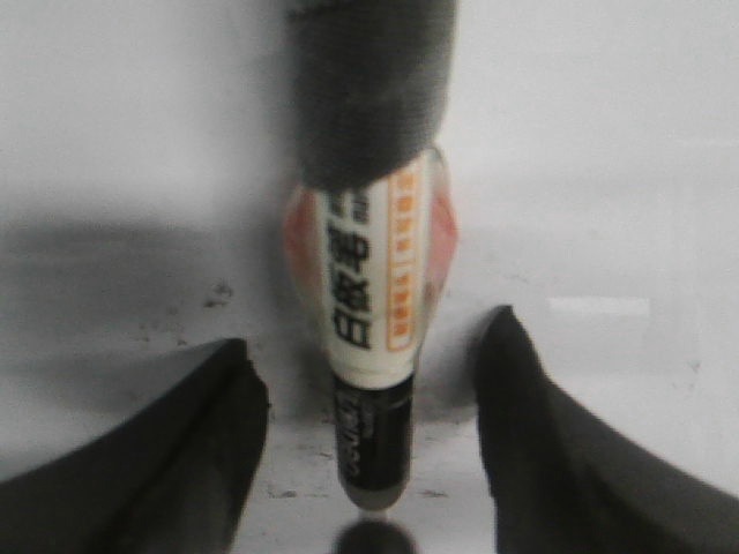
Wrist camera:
the surface at column 446, row 528 depth estimate:
16.0 cm
range to the marker near column 370, row 277:
7.8 cm
the surface at column 114, row 284 depth from viewpoint:
11.1 cm
camera-nearest of the surface at column 119, row 364 and the surface at column 521, row 154:
the surface at column 521, row 154
distance from camera to the surface at column 171, row 438:
8.0 cm
straight-line distance the surface at column 114, row 284 to the marker near column 370, row 277:
6.0 cm
camera-to-surface at column 580, row 134 distance:
9.1 cm
